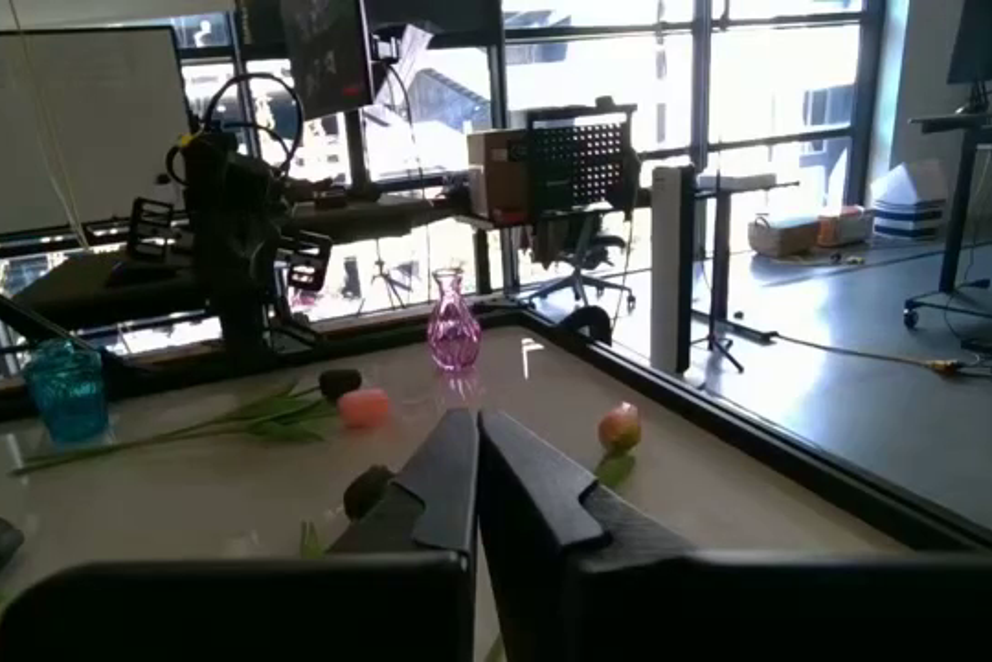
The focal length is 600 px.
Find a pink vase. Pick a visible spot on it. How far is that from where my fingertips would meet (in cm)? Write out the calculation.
Where the fingertips would meet: at (485, 431), depth ≈ 10.9 cm
Pink vase: at (450, 331), depth ≈ 66.8 cm
Ahead = object depth - fingertip depth = 66.8 - 10.9 = 55.9 cm
Right of the fingertips ≈ 1.5 cm
Down from the fingertips ≈ -1.6 cm
Straight-line distance = sqrt(ahead^2 + right^2 + down^2) = sqrt(55.9^2 + 1.5^2 + (-1.6)^2) = 55.9 cm
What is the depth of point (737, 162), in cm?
441.5
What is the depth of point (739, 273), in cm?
415.3
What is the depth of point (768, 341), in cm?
295.5
